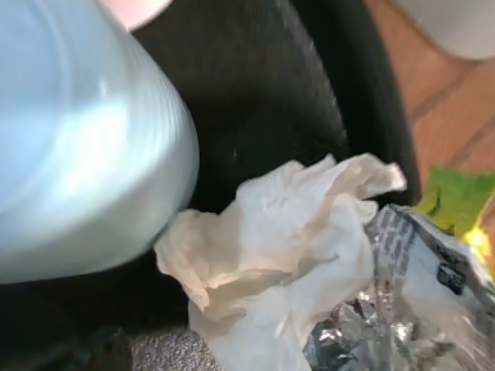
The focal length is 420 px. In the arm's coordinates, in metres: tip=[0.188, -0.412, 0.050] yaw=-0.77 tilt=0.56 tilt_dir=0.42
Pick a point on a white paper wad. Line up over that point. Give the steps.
White paper wad: at (264, 275)
Going straight down, the gripper lands at: (274, 325)
Gap right in the picture ≈ -0.002 m
Gap up in the picture ≈ 0.013 m
Picture right, in the arm's axes = (cos(yaw), sin(yaw)) = (cos(-0.77), sin(-0.77)) = (0.718, -0.696)
Picture up, in the arm's axes = (-sin(yaw), cos(yaw)) = (0.696, 0.718)
Move = gap right * picture right + gap up * picture up = -0.002 * (0.718, -0.696) + 0.013 * (0.696, 0.718) = (0.008, 0.011) m
Target = tip + move = (0.188, -0.412) + (0.008, 0.011) = (0.196, -0.401) m
Length of the move = sqrt(0.008^2 + 0.011^2) = 0.014 m
Lined up before the move (within 0.02 m)? 0.014 < 0.02, so yes
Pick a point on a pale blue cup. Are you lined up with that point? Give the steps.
Pale blue cup: at (8, 133)
Going straight down, the gripper lands at: (274, 325)
Gap right in the picture ≈ -0.047 m
Gap up in the picture ≈ 0.040 m
Picture right, in the arm's axes = (cos(yaw), sin(yaw)) = (cos(-0.77), sin(-0.77)) = (0.718, -0.696)
Picture up, in the arm's axes = (-sin(yaw), cos(yaw)) = (0.696, 0.718)
Move = gap right * picture right + gap up * picture up = -0.047 * (0.718, -0.696) + 0.040 * (0.696, 0.718) = (-0.006, 0.061) m
Target = tip + move = (0.188, -0.412) + (-0.006, 0.061) = (0.182, -0.351) m
Length of the move = sqrt((-0.006)^2 + 0.061^2) = 0.061 m
Lined up (within 0.02 m)? 0.061 >= 0.02, so no
